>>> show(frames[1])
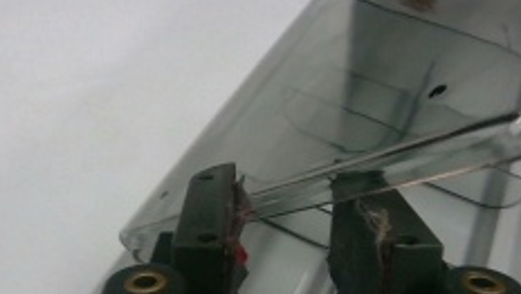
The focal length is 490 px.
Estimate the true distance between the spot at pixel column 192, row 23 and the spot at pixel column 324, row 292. Just about 19.8 centimeters.
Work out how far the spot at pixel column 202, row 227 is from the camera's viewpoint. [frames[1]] It's 8.4 centimeters away.
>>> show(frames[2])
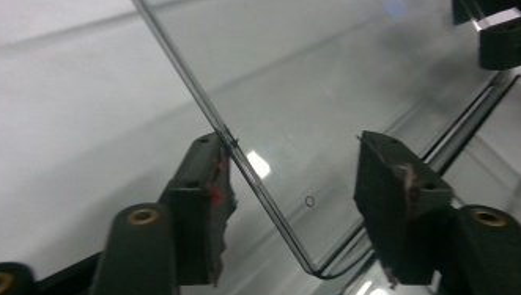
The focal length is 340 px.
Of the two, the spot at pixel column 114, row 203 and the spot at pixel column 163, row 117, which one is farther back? The spot at pixel column 163, row 117 is deeper.
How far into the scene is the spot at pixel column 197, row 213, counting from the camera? The depth is 7.5 centimeters.
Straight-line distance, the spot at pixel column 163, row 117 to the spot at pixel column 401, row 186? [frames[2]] It's about 11.3 centimeters.
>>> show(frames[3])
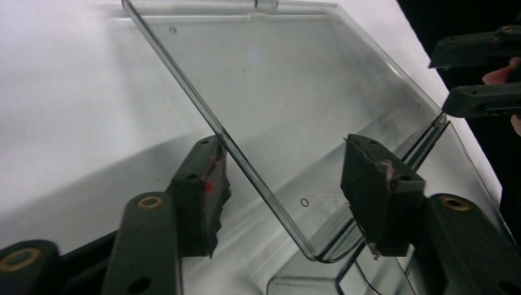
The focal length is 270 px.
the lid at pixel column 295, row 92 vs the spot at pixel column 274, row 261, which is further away It would be the lid at pixel column 295, row 92.
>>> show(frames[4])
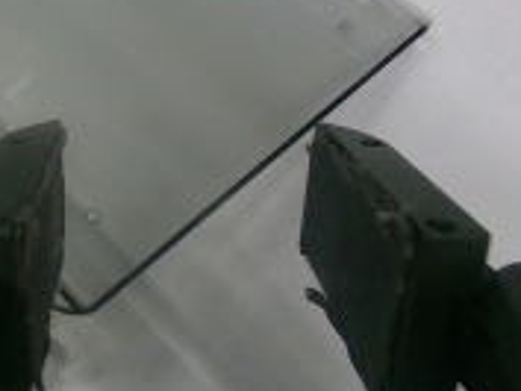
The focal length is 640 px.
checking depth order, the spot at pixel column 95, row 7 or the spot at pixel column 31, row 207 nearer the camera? Pretty sure it's the spot at pixel column 31, row 207.
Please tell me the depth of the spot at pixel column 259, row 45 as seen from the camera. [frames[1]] Around 30.6 centimeters.
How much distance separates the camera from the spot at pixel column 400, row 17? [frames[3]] The camera is 36.8 centimeters from the spot at pixel column 400, row 17.
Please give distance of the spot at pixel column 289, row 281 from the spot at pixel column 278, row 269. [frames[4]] Best guess: 0.4 centimeters.
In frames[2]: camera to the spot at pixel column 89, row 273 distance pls The spot at pixel column 89, row 273 sits about 6.8 centimeters away.
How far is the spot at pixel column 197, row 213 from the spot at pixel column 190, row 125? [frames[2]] 8.8 centimeters
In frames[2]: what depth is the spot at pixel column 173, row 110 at It's roughly 15.8 centimeters from the lens.
